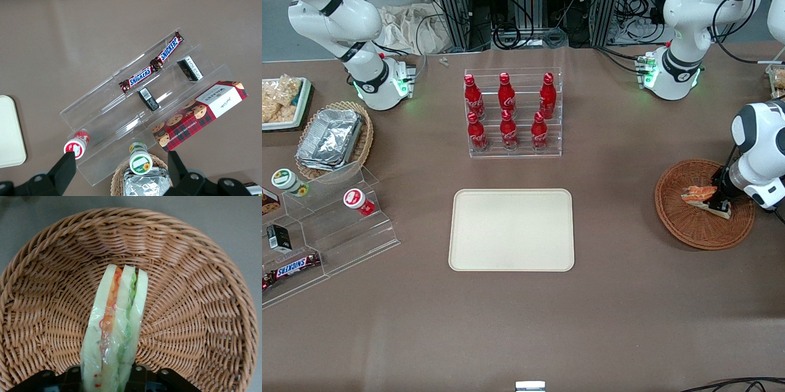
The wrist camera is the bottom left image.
How far is the sandwich located at column 116, row 323 from me, looking through this camera (m)? Digits only.

0.140

For this image, is the camera closer to the spot at pixel column 181, row 248 or not, when compared with the spot at pixel column 192, row 339?

yep

Estimate the camera's range to the spot at pixel column 179, row 305. I need it in m. Digits only.

0.201

If you measured straight from the sandwich located at column 116, row 323 to the spot at pixel column 192, row 339 with a ruler, what would you get (m)? Digits only.

0.123

I want to know how far the spot at pixel column 157, row 379 is from the spot at pixel column 179, row 305. I need it in m. Digits only.

0.109

Give me the direct distance from the spot at pixel column 140, row 380 to the spot at pixel column 181, row 248. I need it in m. Digits only.

0.131

Does the gap between the lens and the spot at pixel column 107, row 295 exceed 0.078m?

yep

